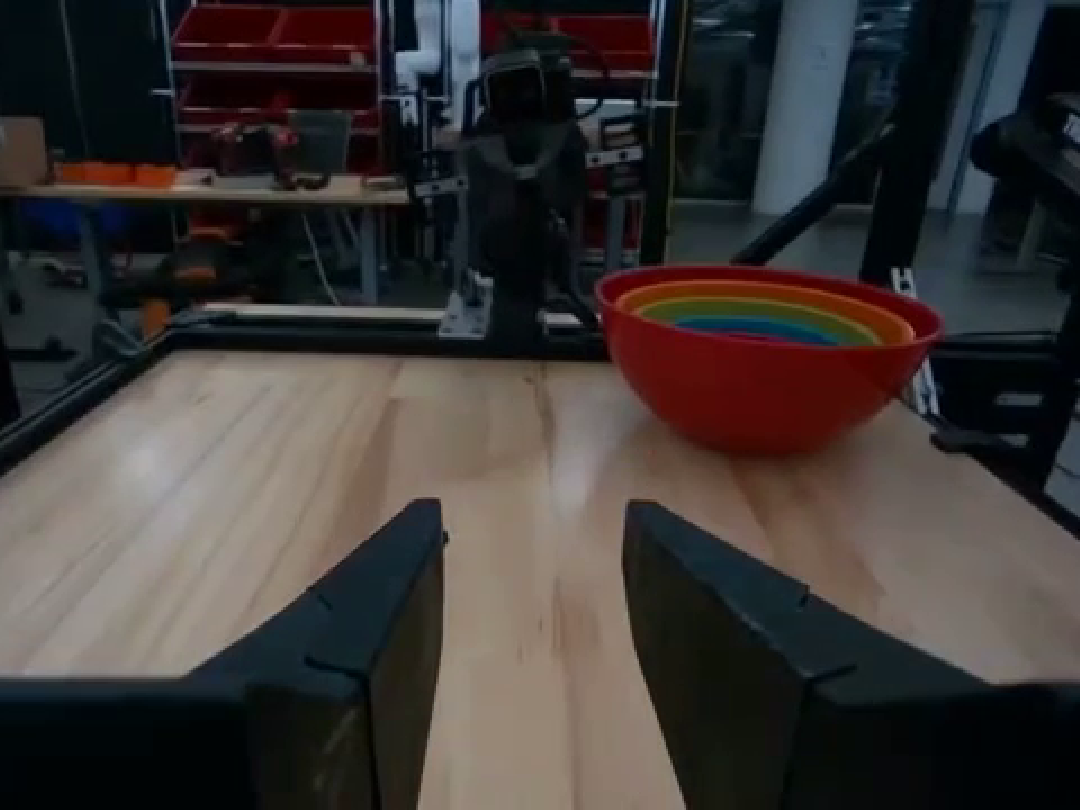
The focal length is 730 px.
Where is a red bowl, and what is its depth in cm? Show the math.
Location: (761, 376)
Edges: (613, 361), (921, 361)
Span in the image = 921 - 613 = 308 px
Physical span ≈ 21.4 cm
Depth = focal length * physical span / span in the image = 730 * 21.4 / 308 = 50.7 cm
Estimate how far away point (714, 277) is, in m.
0.706
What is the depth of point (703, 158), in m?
5.133
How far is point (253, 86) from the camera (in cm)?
386.9
